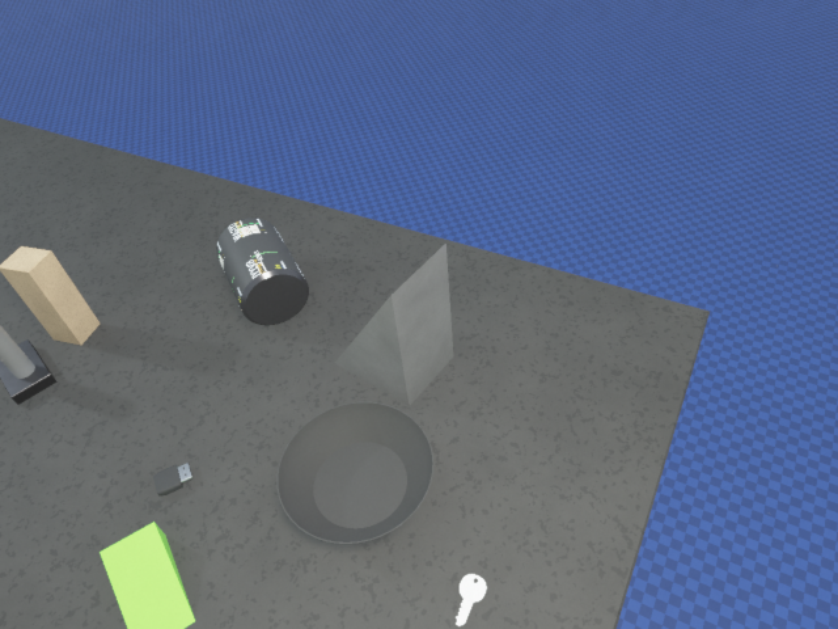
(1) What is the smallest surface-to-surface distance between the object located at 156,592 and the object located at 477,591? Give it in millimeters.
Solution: 196
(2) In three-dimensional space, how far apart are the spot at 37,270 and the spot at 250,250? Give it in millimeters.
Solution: 205
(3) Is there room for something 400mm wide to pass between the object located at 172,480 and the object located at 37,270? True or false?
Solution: False.
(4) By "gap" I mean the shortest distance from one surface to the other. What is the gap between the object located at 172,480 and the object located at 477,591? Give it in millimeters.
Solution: 252
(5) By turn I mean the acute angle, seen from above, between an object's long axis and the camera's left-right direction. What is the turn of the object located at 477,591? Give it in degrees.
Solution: 64
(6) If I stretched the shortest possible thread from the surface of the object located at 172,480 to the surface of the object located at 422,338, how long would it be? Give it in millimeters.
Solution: 165
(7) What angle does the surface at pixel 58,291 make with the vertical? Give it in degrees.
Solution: 0
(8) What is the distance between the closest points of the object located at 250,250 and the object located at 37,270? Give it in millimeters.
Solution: 147
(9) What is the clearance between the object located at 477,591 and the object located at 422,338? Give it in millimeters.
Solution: 167
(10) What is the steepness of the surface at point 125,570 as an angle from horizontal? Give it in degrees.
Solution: 16
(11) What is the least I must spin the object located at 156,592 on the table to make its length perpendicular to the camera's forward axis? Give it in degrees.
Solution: 58
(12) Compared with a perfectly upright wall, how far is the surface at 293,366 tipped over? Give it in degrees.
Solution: 90
